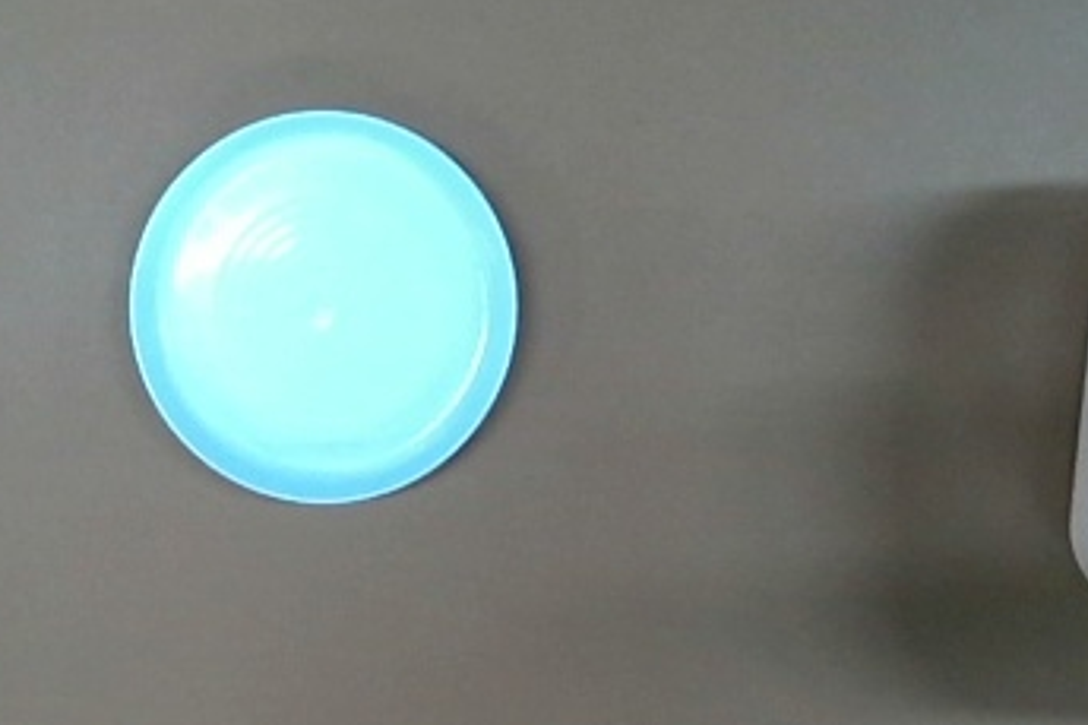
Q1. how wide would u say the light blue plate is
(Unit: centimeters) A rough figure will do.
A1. 19 centimetres

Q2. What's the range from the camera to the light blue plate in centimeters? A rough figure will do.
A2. 59 centimetres

